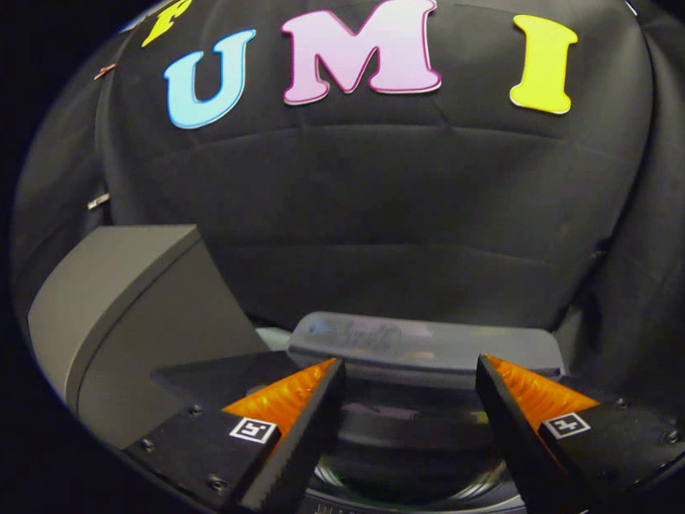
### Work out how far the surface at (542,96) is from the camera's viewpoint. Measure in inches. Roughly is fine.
12in.

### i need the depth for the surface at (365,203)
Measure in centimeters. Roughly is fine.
56cm.

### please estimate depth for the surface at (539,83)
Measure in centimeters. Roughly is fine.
29cm.

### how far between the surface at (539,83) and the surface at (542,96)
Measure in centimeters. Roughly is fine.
3cm.

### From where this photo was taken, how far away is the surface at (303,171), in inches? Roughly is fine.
22in.

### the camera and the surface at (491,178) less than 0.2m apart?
No.

